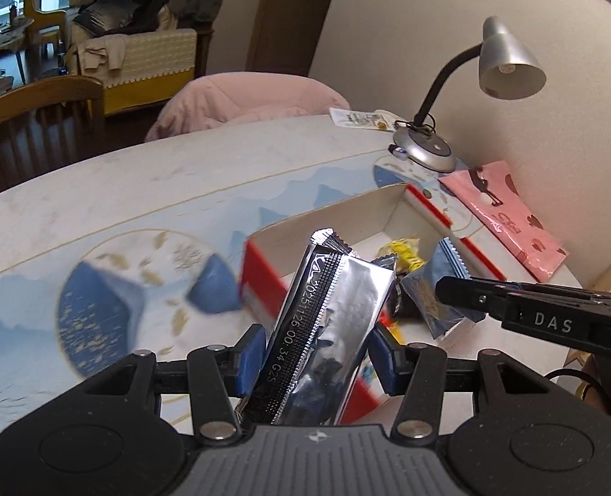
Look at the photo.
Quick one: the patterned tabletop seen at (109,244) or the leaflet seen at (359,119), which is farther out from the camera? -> leaflet
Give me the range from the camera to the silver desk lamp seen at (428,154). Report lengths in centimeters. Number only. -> 75.8
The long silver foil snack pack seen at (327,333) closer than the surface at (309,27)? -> Yes
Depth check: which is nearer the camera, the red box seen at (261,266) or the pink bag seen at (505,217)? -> red box
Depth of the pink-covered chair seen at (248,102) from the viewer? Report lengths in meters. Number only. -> 0.805
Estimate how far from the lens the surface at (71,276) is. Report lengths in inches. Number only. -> 14.4
